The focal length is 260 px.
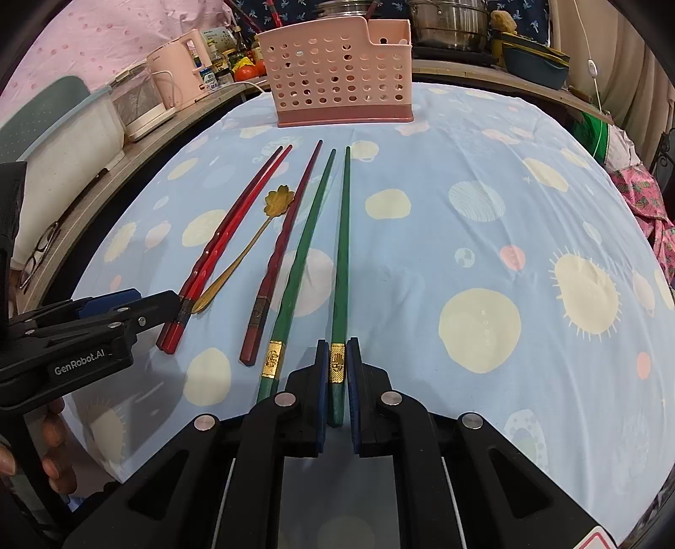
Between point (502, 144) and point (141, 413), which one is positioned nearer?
point (141, 413)

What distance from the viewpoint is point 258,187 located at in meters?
0.219

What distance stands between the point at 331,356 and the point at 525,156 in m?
0.279

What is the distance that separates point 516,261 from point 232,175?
274 mm

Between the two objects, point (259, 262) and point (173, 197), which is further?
point (173, 197)

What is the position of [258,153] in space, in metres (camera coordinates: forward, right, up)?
(0.267, -0.094, 0.151)

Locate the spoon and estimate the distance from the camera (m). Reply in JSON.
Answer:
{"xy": [278, 202], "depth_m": 0.197}

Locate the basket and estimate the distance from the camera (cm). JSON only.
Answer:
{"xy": [337, 85], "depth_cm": 25.0}

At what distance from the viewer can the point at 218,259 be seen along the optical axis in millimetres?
178

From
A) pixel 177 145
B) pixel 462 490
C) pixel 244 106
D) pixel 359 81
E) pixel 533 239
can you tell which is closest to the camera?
pixel 462 490

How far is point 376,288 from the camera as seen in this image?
144 mm

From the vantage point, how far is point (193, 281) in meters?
0.166

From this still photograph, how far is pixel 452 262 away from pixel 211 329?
15.0cm

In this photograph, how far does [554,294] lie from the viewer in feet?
0.393

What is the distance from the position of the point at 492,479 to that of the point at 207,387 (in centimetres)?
13.7

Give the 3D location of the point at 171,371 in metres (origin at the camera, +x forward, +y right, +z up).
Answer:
(0.131, -0.104, -0.054)

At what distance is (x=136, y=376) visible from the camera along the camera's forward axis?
5.15 inches

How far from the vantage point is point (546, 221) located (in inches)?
5.95

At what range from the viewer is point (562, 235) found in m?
0.142
